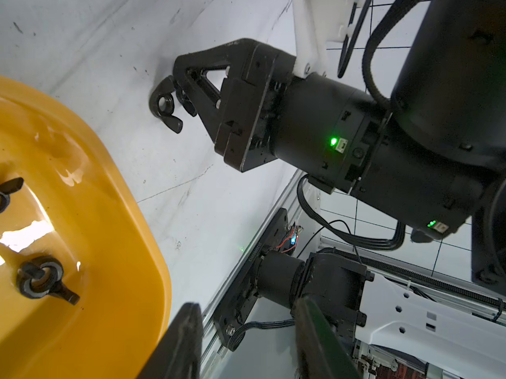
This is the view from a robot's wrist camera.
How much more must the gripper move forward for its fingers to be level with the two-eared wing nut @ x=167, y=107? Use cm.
About 14.0cm.
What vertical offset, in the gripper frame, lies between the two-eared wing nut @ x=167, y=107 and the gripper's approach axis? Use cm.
Up 2.6cm.
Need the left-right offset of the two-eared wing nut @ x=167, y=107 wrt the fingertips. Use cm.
Left 5.3cm.
